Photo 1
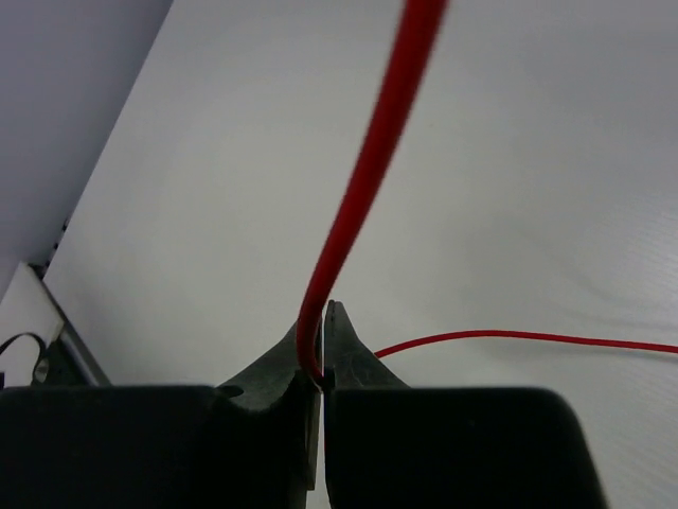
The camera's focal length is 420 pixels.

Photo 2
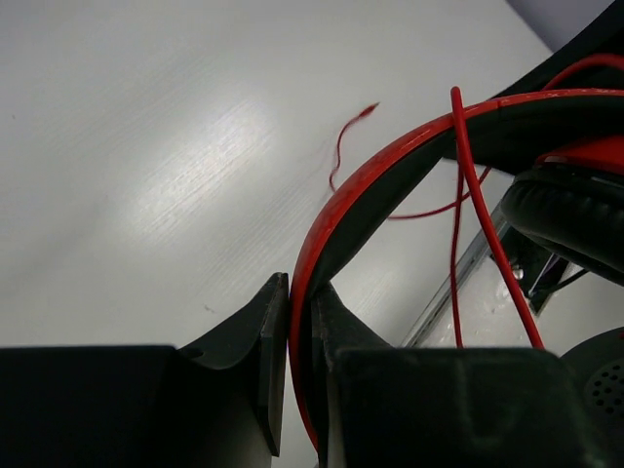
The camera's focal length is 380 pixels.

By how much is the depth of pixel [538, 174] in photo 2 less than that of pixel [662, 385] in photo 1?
2.1 inches
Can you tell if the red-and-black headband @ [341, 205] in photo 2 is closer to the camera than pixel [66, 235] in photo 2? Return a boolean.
True
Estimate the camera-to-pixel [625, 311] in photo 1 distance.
About 7.9 inches
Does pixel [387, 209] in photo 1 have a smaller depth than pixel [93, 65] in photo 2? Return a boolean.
True
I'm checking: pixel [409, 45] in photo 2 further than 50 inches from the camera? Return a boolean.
False
